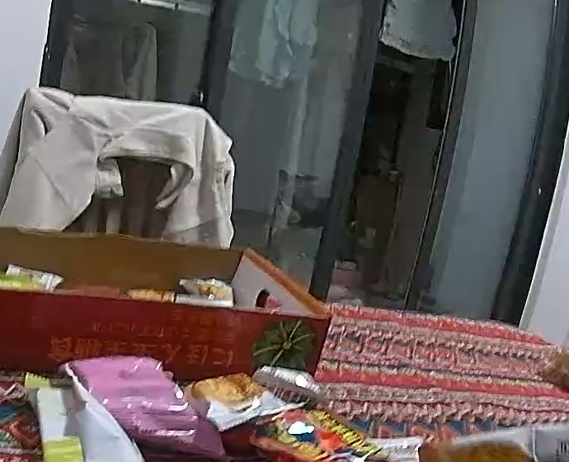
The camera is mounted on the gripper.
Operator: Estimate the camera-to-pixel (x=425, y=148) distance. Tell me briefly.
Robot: Somewhere near 3.73m.
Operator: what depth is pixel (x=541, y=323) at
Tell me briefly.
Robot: Close to 2.88m.
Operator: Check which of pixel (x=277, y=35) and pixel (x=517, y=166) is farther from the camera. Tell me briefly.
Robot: pixel (x=517, y=166)
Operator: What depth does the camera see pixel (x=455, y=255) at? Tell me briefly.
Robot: Pixel (x=455, y=255) sits about 2.75m away.
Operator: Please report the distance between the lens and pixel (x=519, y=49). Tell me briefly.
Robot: I'd say 2.64m.
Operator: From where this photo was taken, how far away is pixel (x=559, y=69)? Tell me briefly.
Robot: Maybe 2.72m.
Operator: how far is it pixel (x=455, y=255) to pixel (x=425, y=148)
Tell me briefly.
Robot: Straight line: 1.16m.
